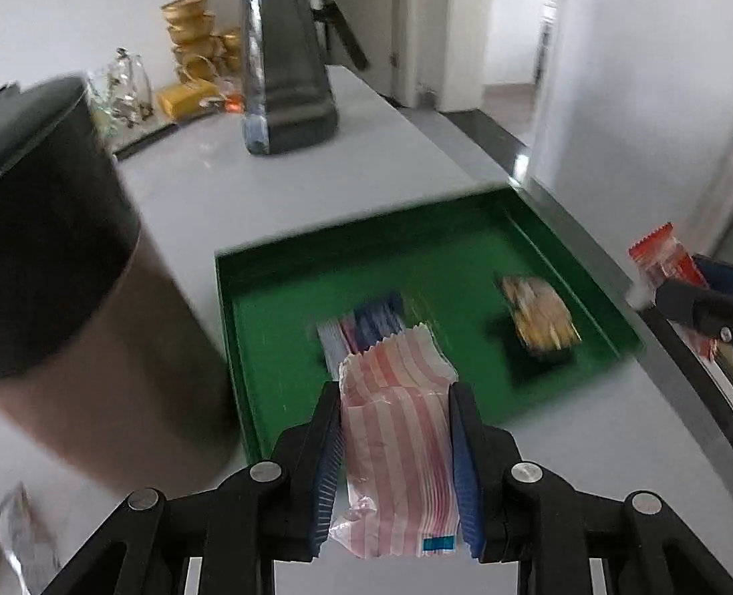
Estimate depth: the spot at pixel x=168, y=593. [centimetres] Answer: 5.4 centimetres
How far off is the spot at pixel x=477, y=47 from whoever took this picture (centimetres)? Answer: 200.0 centimetres
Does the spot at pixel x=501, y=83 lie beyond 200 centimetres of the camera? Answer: yes
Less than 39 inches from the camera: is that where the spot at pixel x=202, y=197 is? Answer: yes
